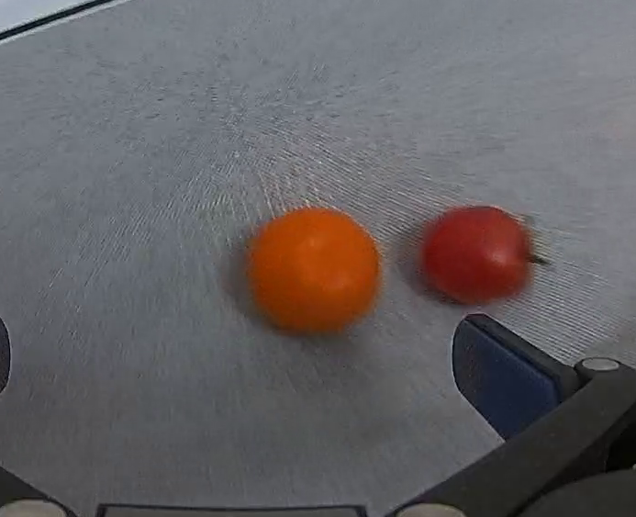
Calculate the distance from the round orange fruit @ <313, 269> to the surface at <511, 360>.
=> My estimate is 7.6 cm.
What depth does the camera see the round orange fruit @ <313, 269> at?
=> It's roughly 18.5 cm from the lens.
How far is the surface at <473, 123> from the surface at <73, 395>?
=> Approximately 15.5 cm.
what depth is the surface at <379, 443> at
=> I'd estimate 18.7 cm.
